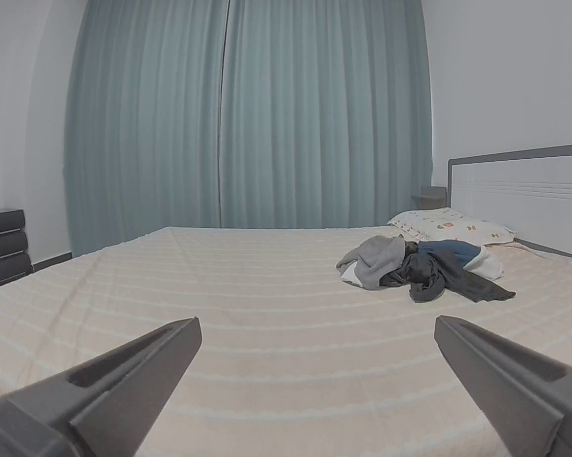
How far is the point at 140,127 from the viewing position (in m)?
1.891

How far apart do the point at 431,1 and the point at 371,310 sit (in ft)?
7.780

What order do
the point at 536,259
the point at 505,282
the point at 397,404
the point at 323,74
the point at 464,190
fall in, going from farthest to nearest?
the point at 323,74, the point at 464,190, the point at 536,259, the point at 505,282, the point at 397,404

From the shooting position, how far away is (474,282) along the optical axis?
23.66 inches

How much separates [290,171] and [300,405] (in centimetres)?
169.2

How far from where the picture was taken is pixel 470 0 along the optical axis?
95.2 cm

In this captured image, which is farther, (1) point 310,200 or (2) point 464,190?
(1) point 310,200

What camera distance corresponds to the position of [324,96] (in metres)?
1.766

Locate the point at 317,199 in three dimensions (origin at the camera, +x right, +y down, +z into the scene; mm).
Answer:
(232, -214, 1908)

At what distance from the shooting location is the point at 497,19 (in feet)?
2.633

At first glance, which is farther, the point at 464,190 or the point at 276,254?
the point at 464,190

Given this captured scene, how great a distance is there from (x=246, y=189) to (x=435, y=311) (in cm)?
161.3

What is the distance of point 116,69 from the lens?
1.811m

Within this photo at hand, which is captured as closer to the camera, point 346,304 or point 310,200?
point 346,304

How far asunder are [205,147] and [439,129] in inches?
71.91

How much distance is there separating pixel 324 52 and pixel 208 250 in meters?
1.693

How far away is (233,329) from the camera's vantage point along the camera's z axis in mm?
536

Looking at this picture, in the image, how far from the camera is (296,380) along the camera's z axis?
384 mm

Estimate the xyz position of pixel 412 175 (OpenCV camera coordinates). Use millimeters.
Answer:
(1013, -415, 1863)

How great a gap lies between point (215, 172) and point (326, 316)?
1.604m

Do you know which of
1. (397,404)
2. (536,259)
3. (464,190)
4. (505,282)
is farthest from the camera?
(464,190)

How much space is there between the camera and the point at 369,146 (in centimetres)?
181.6

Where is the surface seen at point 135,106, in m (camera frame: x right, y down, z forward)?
(-1.300, -0.989, 1.861)
